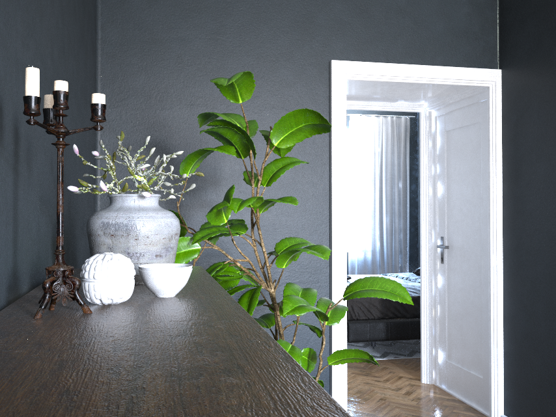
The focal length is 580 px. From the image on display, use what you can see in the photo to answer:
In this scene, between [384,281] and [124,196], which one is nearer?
[124,196]

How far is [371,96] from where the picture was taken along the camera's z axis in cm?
433

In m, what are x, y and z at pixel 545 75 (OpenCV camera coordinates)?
(1.52, -0.76, 3.31)

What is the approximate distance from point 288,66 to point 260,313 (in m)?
1.47

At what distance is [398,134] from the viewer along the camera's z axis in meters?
8.53

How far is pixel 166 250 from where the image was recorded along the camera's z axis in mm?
1492

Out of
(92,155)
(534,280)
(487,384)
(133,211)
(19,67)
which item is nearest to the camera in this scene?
(19,67)

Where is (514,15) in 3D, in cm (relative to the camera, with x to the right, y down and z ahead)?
(146, -120, 358)

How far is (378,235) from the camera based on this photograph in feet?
27.6

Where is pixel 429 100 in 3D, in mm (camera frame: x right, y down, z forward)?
(1172, -837, 4485)

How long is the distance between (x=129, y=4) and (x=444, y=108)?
246cm

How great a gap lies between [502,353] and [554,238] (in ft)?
2.93

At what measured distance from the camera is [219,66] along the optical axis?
3.36 meters

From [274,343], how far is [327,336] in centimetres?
275

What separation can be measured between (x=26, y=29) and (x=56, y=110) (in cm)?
41

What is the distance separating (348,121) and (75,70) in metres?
6.58

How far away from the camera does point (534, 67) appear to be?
3.40 meters

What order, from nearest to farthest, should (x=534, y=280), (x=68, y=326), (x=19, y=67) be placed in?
(x=68, y=326), (x=19, y=67), (x=534, y=280)

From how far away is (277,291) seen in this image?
3.42 metres

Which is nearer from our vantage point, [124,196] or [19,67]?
[19,67]

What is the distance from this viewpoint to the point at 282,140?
2.27m

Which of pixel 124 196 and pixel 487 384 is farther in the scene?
pixel 487 384

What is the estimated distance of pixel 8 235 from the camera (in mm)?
1211
